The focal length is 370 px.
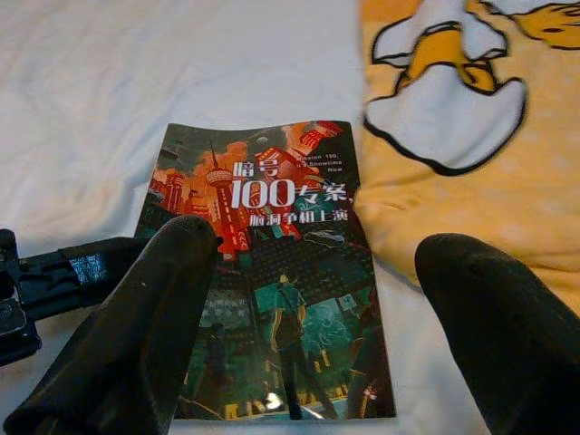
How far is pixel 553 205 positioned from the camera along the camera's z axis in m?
0.202

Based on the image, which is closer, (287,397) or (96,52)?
(287,397)

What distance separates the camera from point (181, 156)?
11.20 inches

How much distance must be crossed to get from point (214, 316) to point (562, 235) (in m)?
0.190

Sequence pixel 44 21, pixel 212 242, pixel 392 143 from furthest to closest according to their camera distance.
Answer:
pixel 44 21, pixel 392 143, pixel 212 242

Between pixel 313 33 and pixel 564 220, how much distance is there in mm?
326

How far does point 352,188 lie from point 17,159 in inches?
11.57

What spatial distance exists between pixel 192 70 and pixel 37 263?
11.09 inches

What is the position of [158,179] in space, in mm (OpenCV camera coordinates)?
(-95, -25, 270)

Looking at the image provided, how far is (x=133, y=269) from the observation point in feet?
0.237

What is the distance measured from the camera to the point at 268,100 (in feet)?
1.122

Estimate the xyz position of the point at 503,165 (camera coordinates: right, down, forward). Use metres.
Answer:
(0.139, -0.032, 0.237)

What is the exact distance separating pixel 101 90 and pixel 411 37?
32.2cm

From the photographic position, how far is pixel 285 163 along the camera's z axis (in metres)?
0.275

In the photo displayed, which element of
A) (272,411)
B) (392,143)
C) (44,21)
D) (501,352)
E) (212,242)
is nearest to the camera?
(501,352)

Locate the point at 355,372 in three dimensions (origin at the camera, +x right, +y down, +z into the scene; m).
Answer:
(0.035, 0.081, 0.190)

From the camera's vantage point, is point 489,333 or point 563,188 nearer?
point 489,333

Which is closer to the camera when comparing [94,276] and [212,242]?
[212,242]

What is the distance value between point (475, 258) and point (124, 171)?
0.285 metres

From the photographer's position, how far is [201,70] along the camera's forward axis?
393mm

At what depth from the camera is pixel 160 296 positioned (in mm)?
65

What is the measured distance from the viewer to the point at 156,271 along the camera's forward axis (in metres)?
0.070

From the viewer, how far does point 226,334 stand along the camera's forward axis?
8.23 inches
